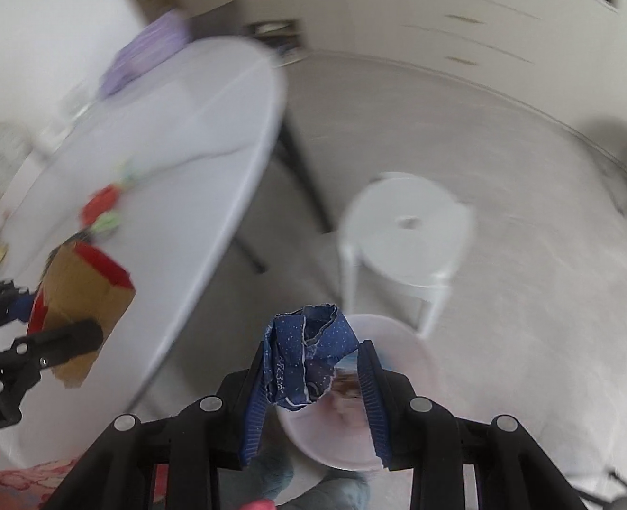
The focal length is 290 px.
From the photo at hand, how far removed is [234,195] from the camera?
1.044 feet

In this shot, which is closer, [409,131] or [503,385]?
[503,385]

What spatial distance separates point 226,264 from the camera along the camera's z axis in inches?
46.33

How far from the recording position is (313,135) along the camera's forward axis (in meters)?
1.437

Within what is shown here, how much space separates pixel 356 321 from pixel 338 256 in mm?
637

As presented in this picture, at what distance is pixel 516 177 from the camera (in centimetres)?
109.3

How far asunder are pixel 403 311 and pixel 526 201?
0.781 m

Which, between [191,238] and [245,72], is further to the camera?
[245,72]

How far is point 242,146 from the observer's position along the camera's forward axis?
0.355 metres

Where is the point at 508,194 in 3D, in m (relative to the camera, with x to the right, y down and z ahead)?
(0.855, -0.282, 1.064)

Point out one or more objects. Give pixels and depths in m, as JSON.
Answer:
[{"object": "white plastic stool", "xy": [406, 235], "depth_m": 0.602}, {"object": "crumpled dark blue paper wad", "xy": [306, 358], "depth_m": 0.095}, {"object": "translucent round bin", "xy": [392, 344], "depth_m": 0.495}]

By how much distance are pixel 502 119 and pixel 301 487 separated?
196.0cm

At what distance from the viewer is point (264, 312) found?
1.049 meters

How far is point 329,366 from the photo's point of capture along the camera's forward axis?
9.7cm

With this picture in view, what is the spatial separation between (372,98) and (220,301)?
1.359 m

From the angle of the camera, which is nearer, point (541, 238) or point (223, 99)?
point (223, 99)

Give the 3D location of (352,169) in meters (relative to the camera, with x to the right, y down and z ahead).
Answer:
(0.176, -0.389, 1.277)

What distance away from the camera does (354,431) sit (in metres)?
0.515
